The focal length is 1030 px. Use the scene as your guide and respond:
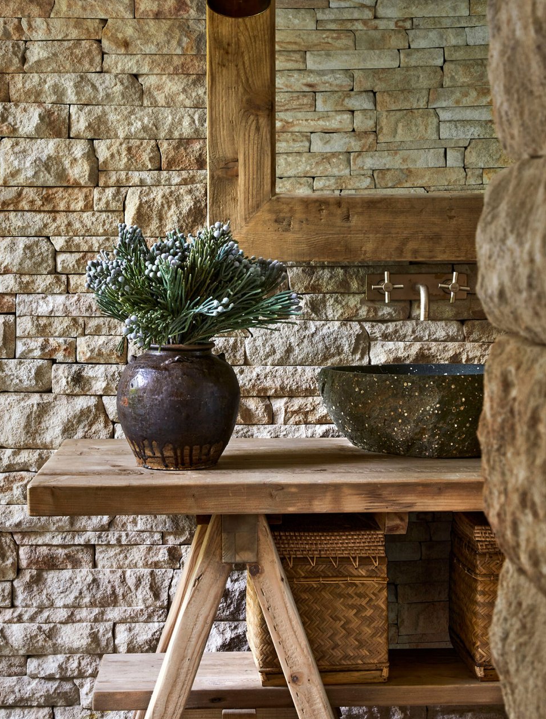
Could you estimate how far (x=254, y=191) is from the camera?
7.74ft

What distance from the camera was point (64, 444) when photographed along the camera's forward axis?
2.29 metres

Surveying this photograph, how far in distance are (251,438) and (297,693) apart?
67 cm

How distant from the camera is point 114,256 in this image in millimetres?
2019

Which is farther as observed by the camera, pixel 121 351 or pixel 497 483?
pixel 121 351

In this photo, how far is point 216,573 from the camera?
1954 mm

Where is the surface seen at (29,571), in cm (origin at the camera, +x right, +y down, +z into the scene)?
(-58, 50, 242)

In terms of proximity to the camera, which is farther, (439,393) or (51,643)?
(51,643)

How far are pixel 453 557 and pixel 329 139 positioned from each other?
1.00 m

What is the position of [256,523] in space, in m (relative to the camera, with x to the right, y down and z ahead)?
(-0.03, 0.31, 1.94)

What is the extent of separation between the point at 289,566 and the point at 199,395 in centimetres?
39

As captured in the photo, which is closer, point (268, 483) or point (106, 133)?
point (268, 483)

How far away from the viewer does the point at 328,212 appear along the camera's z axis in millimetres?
2370

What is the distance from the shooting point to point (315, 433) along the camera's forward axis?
250cm

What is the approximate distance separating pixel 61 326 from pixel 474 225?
994mm

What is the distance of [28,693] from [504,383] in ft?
6.07

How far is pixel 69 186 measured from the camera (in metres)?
2.42

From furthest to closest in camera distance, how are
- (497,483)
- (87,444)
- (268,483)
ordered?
(87,444) > (268,483) > (497,483)

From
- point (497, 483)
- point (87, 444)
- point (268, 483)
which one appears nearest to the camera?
point (497, 483)

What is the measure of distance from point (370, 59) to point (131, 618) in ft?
4.65

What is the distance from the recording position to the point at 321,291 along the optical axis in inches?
97.1

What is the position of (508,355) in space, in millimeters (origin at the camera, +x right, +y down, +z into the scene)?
(217, -4, 950)

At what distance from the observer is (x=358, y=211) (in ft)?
7.78
